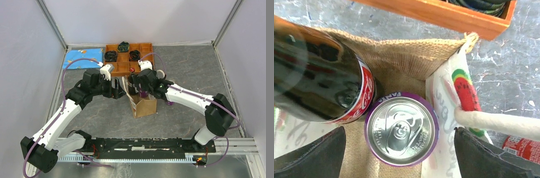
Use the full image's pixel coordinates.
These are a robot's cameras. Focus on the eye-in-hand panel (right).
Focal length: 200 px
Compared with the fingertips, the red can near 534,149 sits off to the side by 136 mm right.
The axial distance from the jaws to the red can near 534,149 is 15 mm.
